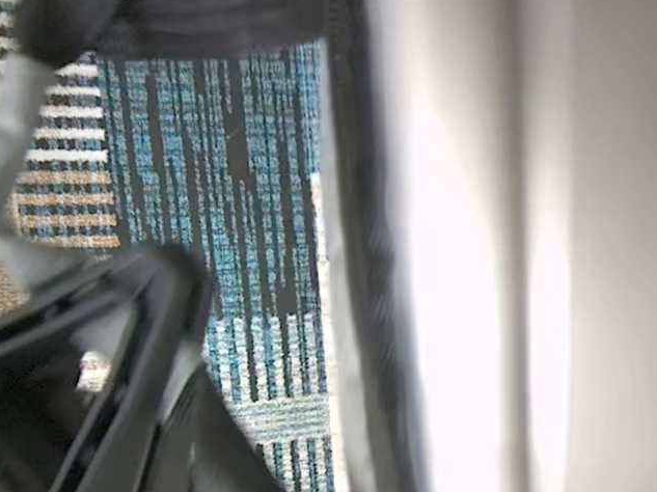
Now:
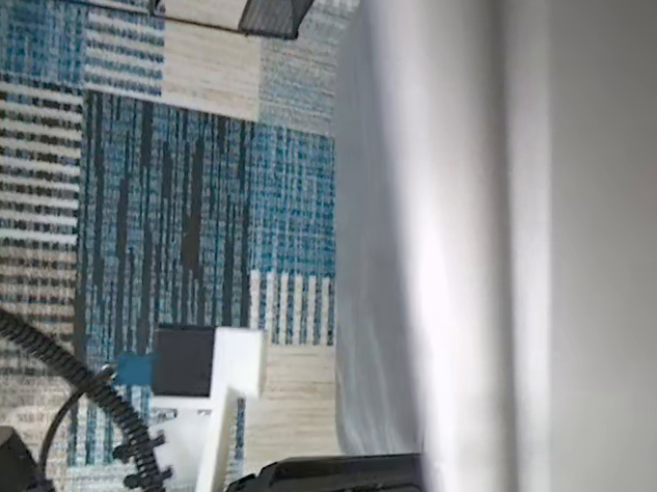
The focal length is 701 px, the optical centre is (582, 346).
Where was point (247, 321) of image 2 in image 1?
[313, 234]
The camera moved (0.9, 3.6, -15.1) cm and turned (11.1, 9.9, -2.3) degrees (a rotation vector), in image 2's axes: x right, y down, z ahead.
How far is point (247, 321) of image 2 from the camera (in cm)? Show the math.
Match in image 1: (313, 234)
Lens distortion: small, but non-square pixels can throw off triangulation
Depth by eye ≈ 71.8 cm
